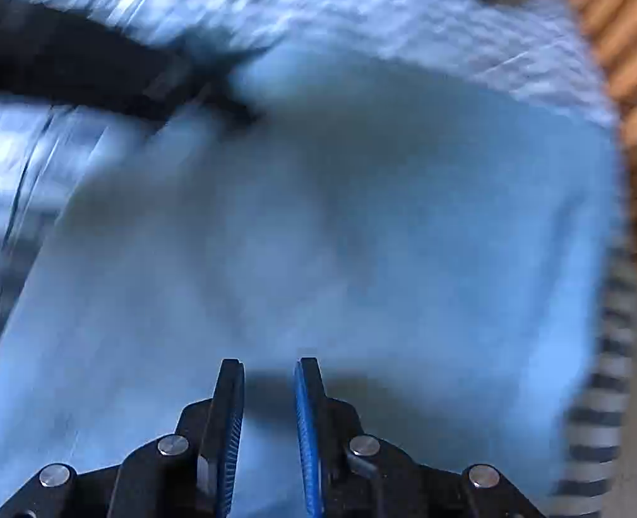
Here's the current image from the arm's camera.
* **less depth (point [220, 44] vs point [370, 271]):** point [370, 271]
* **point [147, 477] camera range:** 2.5 inches
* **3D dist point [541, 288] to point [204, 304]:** 6.4 inches
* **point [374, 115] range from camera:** 7.7 inches
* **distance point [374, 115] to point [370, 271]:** 3.4 inches
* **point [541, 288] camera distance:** 6.9 inches
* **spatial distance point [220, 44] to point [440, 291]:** 7.6 inches
